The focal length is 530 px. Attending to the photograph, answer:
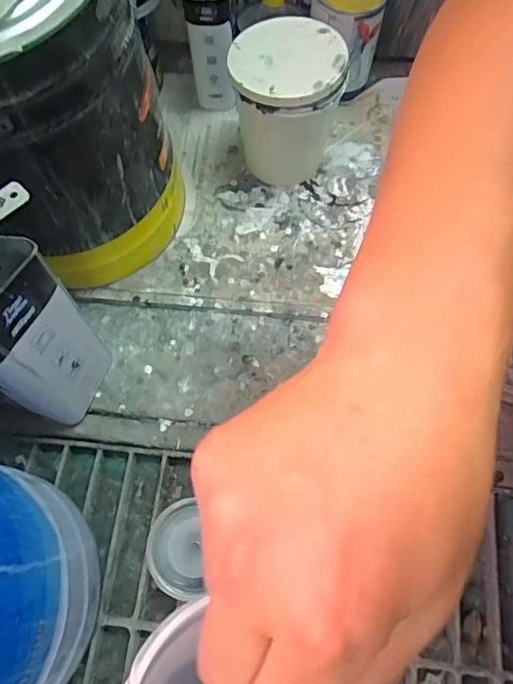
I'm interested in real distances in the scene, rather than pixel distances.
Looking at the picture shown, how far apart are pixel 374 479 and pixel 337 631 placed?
0.124 feet

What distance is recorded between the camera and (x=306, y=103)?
59.6 centimetres

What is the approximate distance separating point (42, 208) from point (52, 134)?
0.345 feet

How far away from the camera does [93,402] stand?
664 mm

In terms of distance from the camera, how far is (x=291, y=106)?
596 millimetres

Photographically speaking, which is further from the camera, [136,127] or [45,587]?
[136,127]

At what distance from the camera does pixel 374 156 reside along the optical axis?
0.793 m

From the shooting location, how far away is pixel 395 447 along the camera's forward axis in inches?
5.82

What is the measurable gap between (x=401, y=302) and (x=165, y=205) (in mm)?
561

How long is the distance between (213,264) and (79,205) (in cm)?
22.2

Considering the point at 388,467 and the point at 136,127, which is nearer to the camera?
the point at 388,467

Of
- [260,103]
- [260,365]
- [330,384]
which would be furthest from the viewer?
[260,365]

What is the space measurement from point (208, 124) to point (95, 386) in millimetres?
449

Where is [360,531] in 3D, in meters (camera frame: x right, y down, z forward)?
(0.027, 0.049, 0.140)

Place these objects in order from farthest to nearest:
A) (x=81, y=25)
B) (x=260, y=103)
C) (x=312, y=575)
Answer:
(x=260, y=103) → (x=81, y=25) → (x=312, y=575)

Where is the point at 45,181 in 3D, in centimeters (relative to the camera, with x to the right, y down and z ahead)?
(-20.0, -15.3, 49.2)

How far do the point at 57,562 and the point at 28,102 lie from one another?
39.4 centimetres

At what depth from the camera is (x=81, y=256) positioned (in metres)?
0.627

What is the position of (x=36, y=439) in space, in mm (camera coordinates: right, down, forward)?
(-271, 119, 657)

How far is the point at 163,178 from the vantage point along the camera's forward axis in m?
0.640

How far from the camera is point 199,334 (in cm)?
70.0

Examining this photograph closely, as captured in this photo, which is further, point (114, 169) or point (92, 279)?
point (92, 279)

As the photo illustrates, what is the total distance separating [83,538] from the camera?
577 mm
